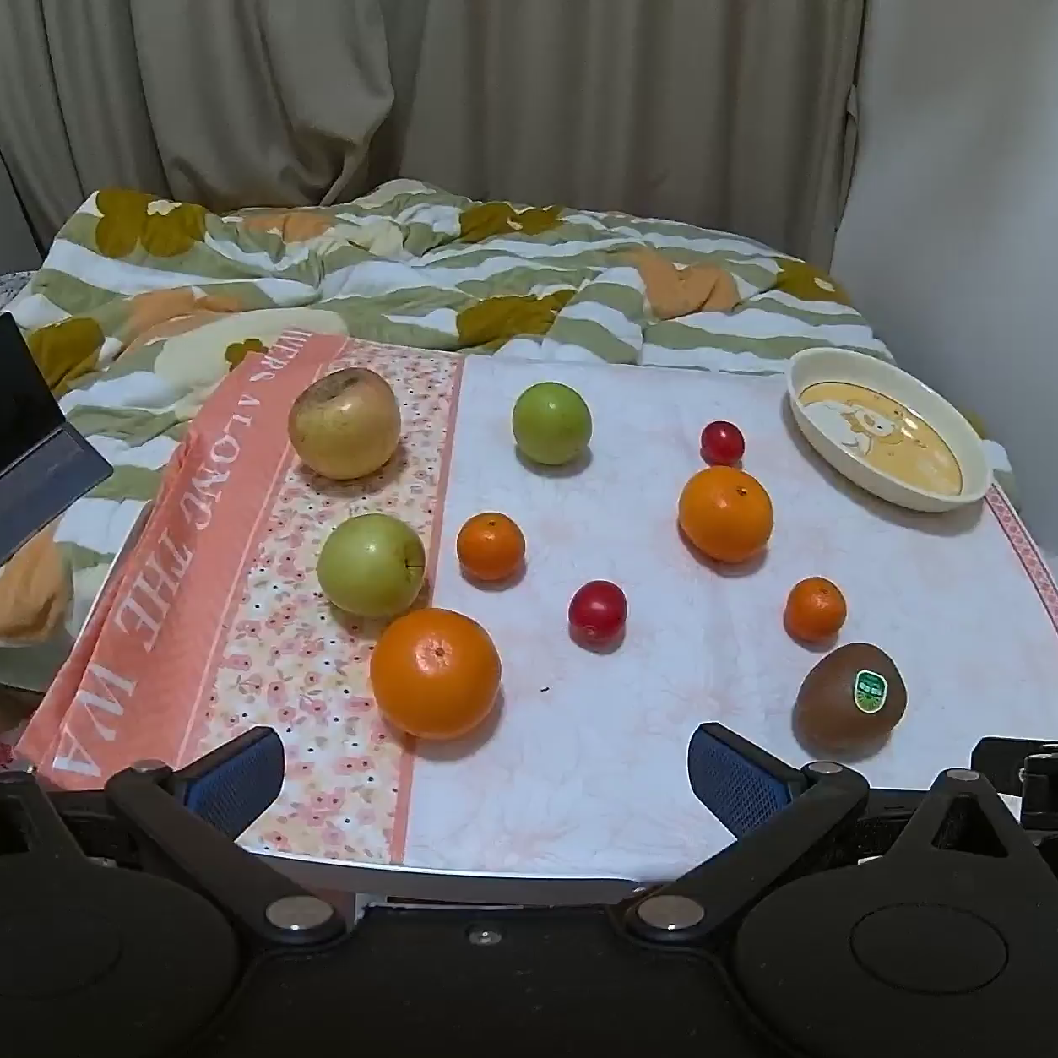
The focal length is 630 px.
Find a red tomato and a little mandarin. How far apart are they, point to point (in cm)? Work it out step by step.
Red tomato: pixel (598, 613), depth ≈ 31.4 cm
Little mandarin: pixel (491, 547), depth ≈ 33.4 cm
Difference across the image ≈ 6.4 cm
Depth difference = 33.4 − 31.4 = 2.0 cm
Total distance = √(difference across the image² + depth difference²) = √(6.4² + 2.0²) = 6.7 cm
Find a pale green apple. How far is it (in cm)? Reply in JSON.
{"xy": [372, 564], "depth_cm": 30.4}
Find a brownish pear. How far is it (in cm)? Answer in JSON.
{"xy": [344, 423], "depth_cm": 35.9}
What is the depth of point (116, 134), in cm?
103.5
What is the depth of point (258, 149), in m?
1.128
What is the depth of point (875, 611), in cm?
34.3
